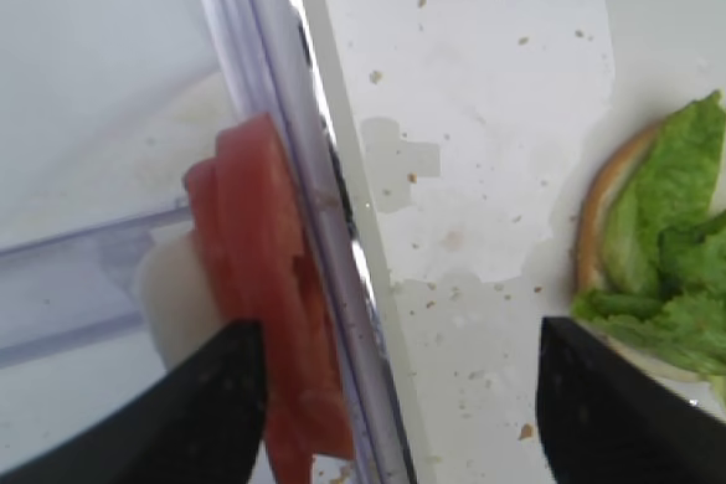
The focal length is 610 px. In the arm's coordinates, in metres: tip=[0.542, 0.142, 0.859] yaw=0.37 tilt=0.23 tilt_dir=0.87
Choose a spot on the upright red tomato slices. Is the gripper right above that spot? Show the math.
Upright red tomato slices: pixel (267, 314)
Going straight down, the gripper lands at: (350, 247)
Gap right in the image: about -0.025 m
Gap up in the image: about 0.007 m (measured in the arm's xy plane; from this camera angle, the point appears below the landing spot)
Image right, in the arm's axes = (cos(yaw), sin(yaw)) = (cos(0.37), sin(0.37)) = (0.932, 0.362)
Image up, in the arm's axes = (-sin(yaw), cos(yaw)) = (-0.362, 0.932)
Move = gap right * image right + gap up * image up = -0.025 * (0.932, 0.362) + 0.007 * (-0.362, 0.932) = (-0.026, -0.003) m
Goal = tip + move = (0.542, 0.142) + (-0.026, -0.003) = (0.516, 0.139) m
Length of the move = sqrt((-0.026)^2 + (-0.003)^2) = 0.026 m
Lined up (within 0.02 m)? 0.026 >= 0.02, so no
